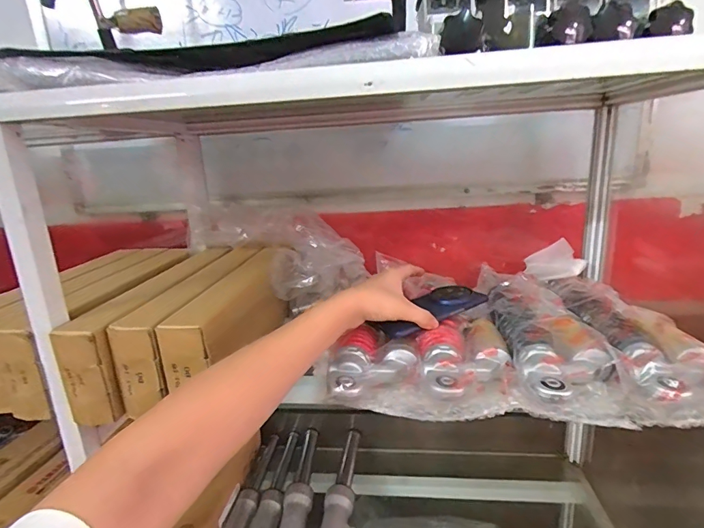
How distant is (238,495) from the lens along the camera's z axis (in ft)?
2.434

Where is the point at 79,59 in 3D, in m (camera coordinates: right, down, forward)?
(-0.284, -0.213, 0.427)

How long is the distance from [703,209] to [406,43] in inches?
28.97

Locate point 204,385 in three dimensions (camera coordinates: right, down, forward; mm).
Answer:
(-122, 101, 341)

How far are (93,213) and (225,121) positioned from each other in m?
0.415

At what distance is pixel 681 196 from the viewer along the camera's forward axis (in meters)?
0.782

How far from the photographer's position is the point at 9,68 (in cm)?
43.4

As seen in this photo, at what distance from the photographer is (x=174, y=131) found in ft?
2.254

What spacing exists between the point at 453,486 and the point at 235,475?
0.421m

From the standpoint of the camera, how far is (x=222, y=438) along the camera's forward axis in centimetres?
33.7

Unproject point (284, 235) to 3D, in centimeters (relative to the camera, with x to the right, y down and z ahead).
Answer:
(-12.1, -5.1, 73.9)

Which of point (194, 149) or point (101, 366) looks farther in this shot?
point (194, 149)

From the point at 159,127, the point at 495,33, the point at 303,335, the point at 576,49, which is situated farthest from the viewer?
the point at 159,127

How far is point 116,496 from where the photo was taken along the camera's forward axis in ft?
0.901

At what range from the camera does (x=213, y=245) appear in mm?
770

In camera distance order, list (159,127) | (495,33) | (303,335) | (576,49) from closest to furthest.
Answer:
(576,49)
(303,335)
(495,33)
(159,127)

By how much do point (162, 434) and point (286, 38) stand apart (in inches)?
16.57

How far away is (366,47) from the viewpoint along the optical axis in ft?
1.306

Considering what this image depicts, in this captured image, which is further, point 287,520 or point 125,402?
point 287,520

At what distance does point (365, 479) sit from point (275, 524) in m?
0.192

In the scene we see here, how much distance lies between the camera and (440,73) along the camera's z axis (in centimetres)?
33.5

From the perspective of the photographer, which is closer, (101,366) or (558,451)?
(101,366)

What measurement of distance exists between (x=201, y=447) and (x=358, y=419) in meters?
0.627
